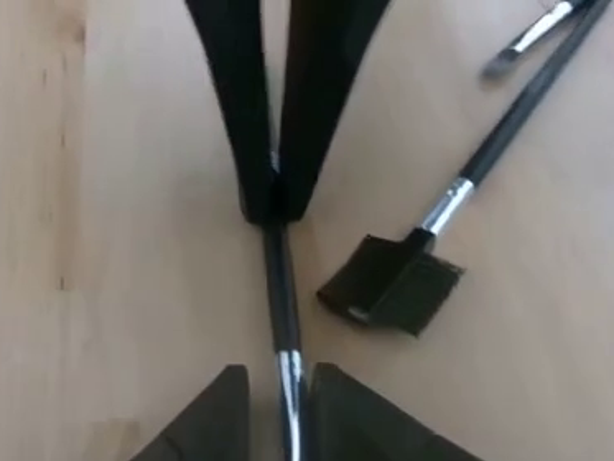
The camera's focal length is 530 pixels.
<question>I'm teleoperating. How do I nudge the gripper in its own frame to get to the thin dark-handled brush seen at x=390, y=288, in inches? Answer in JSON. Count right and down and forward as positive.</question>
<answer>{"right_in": 0.8, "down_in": -0.8, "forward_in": 0.2}</answer>
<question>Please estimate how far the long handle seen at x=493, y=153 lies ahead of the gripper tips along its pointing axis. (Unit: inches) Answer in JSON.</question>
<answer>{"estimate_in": 1.1}</answer>
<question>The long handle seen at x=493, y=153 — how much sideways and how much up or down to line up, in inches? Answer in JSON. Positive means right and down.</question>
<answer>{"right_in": 1.9, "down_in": -1.7}</answer>
